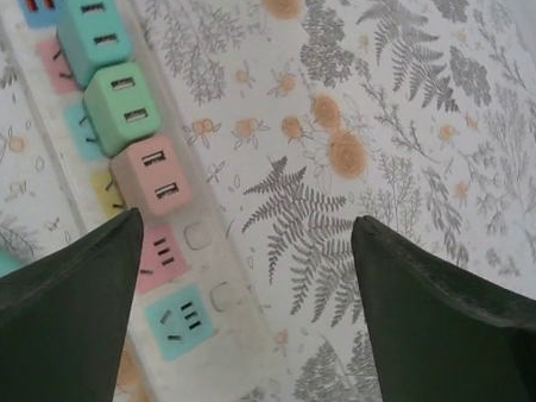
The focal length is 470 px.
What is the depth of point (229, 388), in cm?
28.3
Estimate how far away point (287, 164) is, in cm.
37.2
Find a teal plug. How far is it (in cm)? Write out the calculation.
Location: (121, 111)
Edge pixels: (103, 67), (134, 141)
Size in the image = √((134 - 103)² + (141 - 67)²) = 80 px
Actual size ≈ 4.1 cm
Depth = focal length × actual size / size in the image = 470 × 4.1 / 80 = 24.1 cm
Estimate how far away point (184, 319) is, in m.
0.279
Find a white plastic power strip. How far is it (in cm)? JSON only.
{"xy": [195, 385], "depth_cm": 27.4}
